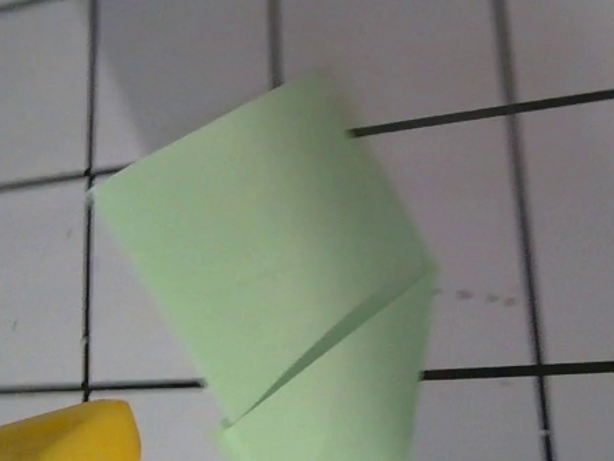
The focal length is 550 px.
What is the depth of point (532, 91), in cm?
21.3
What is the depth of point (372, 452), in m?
0.21
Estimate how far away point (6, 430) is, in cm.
8.1
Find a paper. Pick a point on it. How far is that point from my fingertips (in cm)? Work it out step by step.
Where the fingertips would meet: pixel (401, 426), depth ≈ 9.3 cm
Paper: pixel (269, 240), depth ≈ 21.8 cm
Forward = object depth − fingertip depth = 21.8 − 9.3 = 12.5 cm
Right of the fingertips ≈ -5.0 cm
Down from the fingertips ≈ -2.9 cm
Distance = √(forward² + right² + down²) = √(12.5² + (-5.0)² + (-2.9)²) = 13.8 cm
